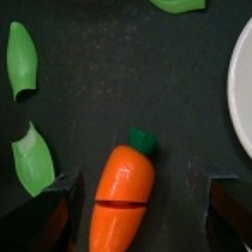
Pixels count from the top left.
- Estimate depth: the toy carrot seen at (119, 208).
- approximately 7.5 inches
- Estimate, in the real 3D scene, the distance from the surface at (115, 81) to the toy carrot seen at (119, 208).
- approximately 3.4 inches
- Need depth of the surface at (172, 143) from the camera.
- approximately 8.5 inches
- Compute the depth of the surface at (221, 100) in camera coordinates.
- approximately 8.1 inches
- Is the surface at (86, 13) nearer the camera than the surface at (249, 146) is?
- nope
- Estimate the camera's range to the surface at (115, 81).
- approximately 9.4 inches
- Find the depth of the surface at (45, 83).
- approximately 10.4 inches
